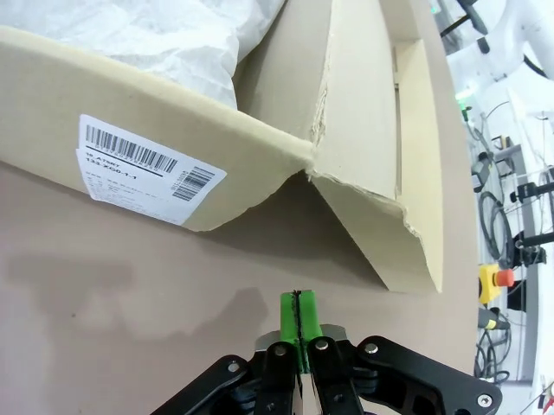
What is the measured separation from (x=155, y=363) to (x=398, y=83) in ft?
1.245

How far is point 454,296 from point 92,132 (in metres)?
0.378

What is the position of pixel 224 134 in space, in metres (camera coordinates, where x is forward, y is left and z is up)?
(0.076, 0.015, 0.023)

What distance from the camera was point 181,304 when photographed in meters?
0.169

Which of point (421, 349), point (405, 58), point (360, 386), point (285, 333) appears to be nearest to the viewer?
point (360, 386)

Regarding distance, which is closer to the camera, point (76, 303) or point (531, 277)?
point (76, 303)

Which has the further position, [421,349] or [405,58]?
[405,58]

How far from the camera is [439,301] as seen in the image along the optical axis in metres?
0.307

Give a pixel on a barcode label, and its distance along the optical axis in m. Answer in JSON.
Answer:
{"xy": [143, 173], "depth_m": 0.103}

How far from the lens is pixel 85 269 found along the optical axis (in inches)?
5.64

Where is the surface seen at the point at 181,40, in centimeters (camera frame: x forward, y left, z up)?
(9.3, 3.6, 6.5)

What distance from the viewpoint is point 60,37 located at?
0.072m

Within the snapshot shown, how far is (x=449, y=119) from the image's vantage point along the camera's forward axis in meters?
0.417

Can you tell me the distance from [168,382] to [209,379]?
9.0 centimetres

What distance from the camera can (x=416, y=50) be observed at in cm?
34.8

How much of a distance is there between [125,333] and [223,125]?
13.3 centimetres

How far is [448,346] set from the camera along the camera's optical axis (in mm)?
306

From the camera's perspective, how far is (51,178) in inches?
5.00
